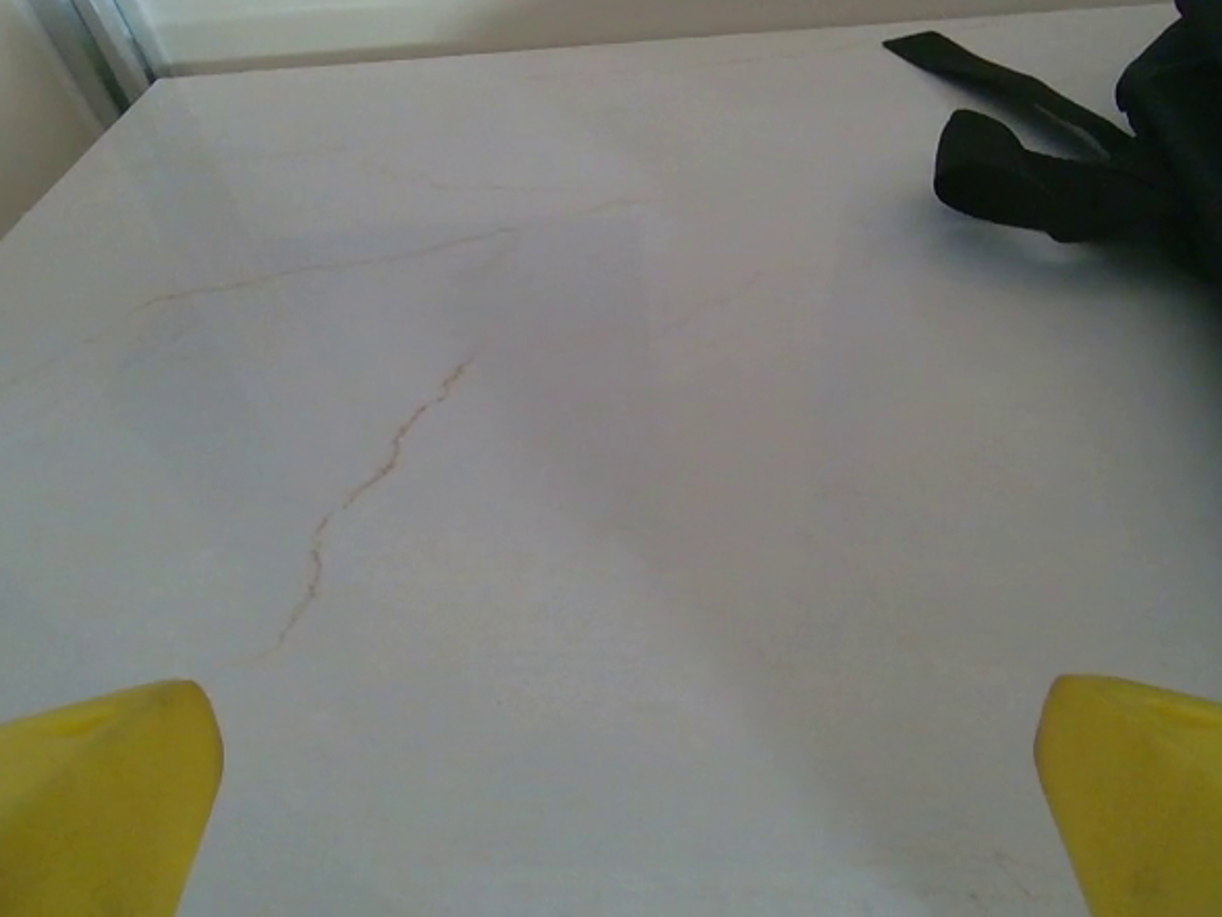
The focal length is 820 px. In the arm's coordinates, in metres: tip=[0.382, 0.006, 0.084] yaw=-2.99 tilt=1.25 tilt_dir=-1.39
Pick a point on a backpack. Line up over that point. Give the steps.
Backpack: at (1183, 185)
Where the gripper would land: (660, 894)
Error right in the image ≈ 0.157 m
Error up in the image ≈ 0.167 m
Image right, in the arm's axes = (cos(yaw), sin(yaw)) = (cos(-2.99), sin(-2.99)) = (-0.989, -0.151)
Image up, in the arm's axes = (-sin(yaw), cos(yaw)) = (0.151, -0.989)
Move = error right × image right + error up × image up = 0.157 × (-0.989, -0.151) + 0.167 × (0.151, -0.989) = (-0.130, -0.189) m
New position = tip + move = (0.382, 0.006) + (-0.130, -0.189) = (0.252, -0.183) m
Length of the move = √((-0.130)² + (-0.189)²) = 0.229 m
Lined up to begin with (within 0.02 m)? 0.229 ≥ 0.02, so no
